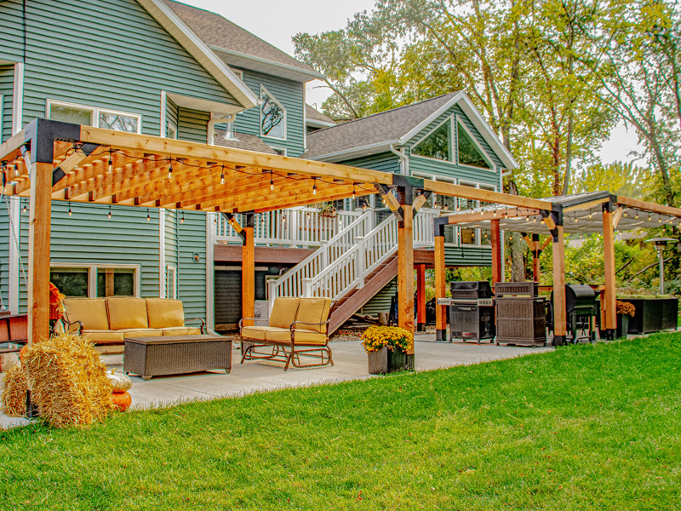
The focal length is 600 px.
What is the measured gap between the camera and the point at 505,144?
24.1 meters

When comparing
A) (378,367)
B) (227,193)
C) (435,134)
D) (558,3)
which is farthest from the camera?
(558,3)

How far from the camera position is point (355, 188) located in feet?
28.6

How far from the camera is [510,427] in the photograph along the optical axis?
4859 millimetres

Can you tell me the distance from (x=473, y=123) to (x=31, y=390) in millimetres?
16501

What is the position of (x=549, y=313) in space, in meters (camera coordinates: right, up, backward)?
(4.19, -1.17, -12.08)

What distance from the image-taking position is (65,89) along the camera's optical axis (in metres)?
10.3

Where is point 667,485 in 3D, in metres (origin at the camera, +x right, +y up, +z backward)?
(1.92, -1.35, -3.54)

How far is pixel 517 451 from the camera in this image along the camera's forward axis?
13.9 feet

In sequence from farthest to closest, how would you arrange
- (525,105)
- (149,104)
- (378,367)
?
(525,105)
(149,104)
(378,367)

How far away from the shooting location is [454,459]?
4.05 m

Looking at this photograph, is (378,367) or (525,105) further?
(525,105)

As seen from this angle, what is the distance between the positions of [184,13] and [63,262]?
10.5 m

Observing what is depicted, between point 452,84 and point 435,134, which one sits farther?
point 452,84

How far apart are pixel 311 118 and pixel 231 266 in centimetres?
836

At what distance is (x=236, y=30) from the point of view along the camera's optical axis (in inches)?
727

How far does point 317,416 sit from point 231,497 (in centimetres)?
188

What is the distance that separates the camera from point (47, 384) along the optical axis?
5.11m

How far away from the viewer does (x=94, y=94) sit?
34.9ft

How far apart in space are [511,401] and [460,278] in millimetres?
19463

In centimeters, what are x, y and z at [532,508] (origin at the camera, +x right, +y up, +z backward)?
(104, -137, -327)

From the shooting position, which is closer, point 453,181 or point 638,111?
point 453,181

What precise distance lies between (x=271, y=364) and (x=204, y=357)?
1.58m
